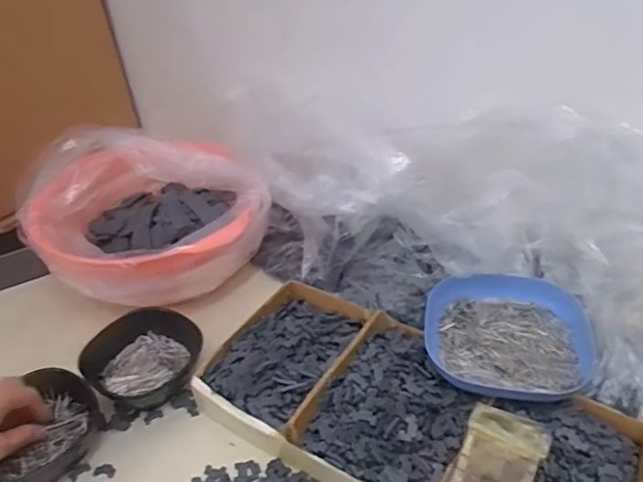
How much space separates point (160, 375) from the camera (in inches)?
21.50

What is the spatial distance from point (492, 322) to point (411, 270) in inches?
4.07

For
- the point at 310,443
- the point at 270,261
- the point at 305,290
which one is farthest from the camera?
the point at 270,261

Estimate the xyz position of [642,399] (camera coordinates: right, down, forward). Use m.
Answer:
(0.274, 0.136, 0.475)

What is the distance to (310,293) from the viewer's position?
23.87 inches

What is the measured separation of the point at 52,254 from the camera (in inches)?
21.81

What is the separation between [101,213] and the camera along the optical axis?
70.8cm

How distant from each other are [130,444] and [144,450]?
1.5 centimetres

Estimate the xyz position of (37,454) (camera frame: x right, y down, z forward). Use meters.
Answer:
(-0.240, 0.181, 0.470)

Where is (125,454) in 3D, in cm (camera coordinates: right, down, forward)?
(-17.7, 19.3, 50.2)

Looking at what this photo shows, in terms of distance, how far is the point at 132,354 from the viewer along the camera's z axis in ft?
1.86

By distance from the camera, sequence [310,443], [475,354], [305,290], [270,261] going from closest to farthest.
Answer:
1. [310,443]
2. [475,354]
3. [305,290]
4. [270,261]

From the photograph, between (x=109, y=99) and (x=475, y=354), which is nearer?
(x=475, y=354)

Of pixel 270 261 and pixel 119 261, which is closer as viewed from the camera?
pixel 119 261

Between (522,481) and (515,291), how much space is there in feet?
0.68

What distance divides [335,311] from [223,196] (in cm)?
20.0

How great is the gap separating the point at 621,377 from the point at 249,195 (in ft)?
1.33

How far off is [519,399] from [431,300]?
124mm

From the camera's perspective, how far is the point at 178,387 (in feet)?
1.73

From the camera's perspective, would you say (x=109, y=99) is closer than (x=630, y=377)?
No

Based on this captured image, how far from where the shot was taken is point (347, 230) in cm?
61.5

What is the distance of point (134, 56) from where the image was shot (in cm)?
78.4

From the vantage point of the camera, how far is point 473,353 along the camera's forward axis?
50.7 cm
